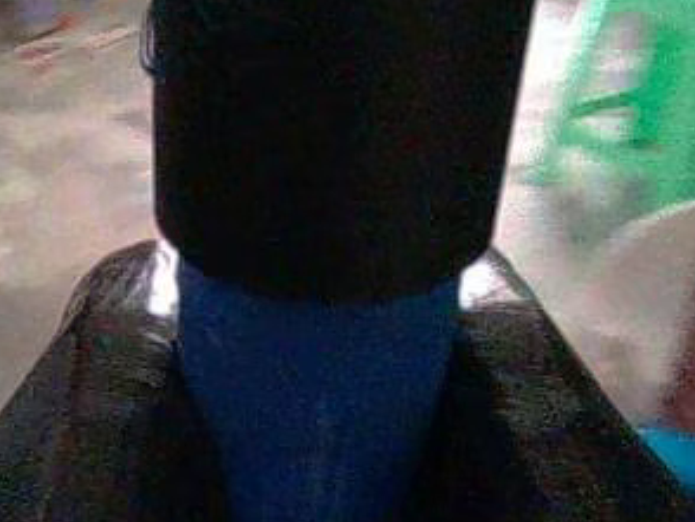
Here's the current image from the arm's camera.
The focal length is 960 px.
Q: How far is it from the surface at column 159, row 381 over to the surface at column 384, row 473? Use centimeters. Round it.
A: 2 cm
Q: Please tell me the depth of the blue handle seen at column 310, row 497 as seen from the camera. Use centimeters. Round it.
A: Roughly 7 cm from the viewpoint.
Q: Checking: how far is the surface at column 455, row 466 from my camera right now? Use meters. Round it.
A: Roughly 0.07 m.
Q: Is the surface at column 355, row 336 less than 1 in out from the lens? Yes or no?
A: No.
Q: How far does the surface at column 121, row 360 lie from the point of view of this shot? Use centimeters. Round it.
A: The depth is 7 cm.
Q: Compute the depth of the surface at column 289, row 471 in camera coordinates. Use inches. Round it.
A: That's 3 in.
